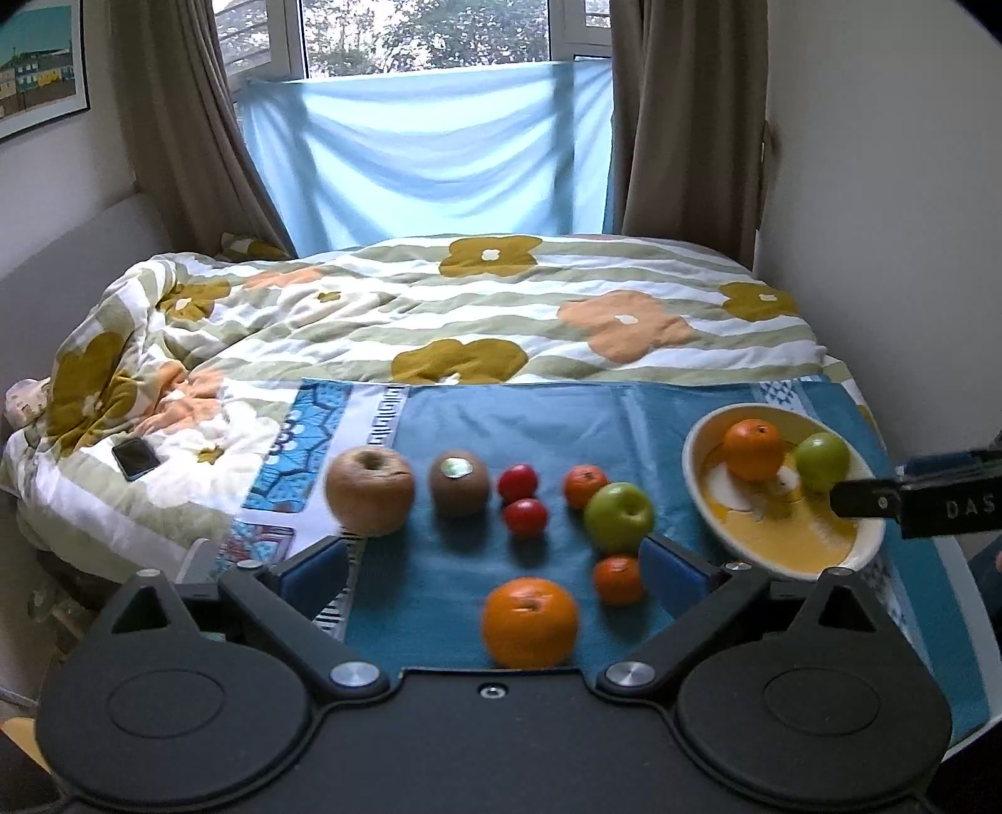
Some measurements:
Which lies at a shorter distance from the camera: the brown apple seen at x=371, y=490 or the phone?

the brown apple

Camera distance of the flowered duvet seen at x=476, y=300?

1.038 m

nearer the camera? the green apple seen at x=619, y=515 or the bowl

the green apple

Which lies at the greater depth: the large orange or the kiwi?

the kiwi

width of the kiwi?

0.046 m

